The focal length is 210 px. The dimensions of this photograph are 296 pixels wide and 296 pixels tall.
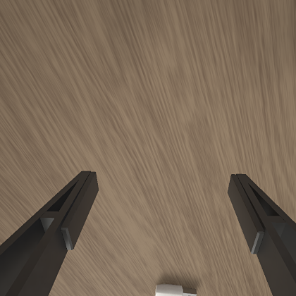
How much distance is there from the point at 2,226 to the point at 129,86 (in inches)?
5.42

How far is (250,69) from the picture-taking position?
95 mm

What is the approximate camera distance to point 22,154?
0.417 feet

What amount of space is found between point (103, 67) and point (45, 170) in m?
0.072

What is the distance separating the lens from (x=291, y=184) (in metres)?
0.122

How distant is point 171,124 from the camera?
11.1cm

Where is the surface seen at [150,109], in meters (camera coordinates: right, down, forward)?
(0.002, -0.020, 0.108)

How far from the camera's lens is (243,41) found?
0.090m

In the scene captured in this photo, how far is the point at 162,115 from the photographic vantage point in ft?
0.357

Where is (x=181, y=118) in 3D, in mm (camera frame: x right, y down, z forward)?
(18, -15, 109)

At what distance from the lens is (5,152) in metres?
0.127

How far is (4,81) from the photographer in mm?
108

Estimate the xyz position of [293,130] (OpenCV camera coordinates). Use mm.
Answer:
(77, -9, 106)

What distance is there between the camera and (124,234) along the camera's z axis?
0.500ft
